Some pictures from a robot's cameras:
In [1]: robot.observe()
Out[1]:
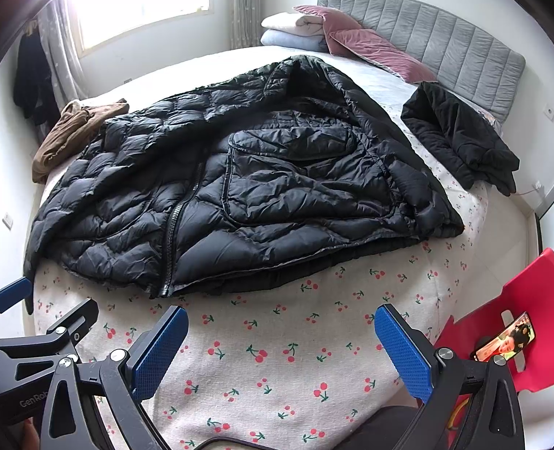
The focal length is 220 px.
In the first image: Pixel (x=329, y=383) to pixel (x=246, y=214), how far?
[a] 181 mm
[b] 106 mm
a
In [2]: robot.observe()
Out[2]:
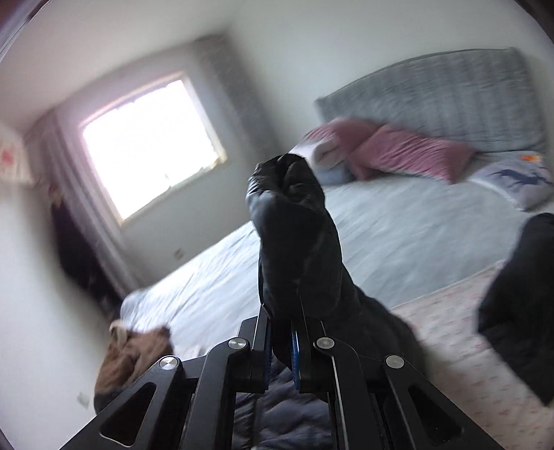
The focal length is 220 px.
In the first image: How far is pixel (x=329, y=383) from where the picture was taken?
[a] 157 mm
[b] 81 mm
a
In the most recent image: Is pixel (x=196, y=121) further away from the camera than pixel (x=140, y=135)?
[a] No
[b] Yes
b
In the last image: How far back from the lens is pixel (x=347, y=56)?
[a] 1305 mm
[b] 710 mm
a
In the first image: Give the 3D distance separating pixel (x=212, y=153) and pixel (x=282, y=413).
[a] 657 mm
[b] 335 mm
b
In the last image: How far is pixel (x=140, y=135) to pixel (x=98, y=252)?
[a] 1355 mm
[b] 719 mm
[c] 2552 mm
a
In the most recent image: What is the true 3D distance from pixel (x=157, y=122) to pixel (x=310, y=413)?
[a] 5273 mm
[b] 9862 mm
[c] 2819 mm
c
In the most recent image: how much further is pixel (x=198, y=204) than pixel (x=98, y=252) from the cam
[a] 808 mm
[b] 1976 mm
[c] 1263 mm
a
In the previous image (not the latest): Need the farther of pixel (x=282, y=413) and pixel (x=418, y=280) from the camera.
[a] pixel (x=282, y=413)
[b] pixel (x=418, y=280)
b
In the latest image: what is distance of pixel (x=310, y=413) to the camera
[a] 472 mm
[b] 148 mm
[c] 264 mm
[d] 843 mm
c
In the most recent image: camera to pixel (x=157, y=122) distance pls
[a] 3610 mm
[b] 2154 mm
b
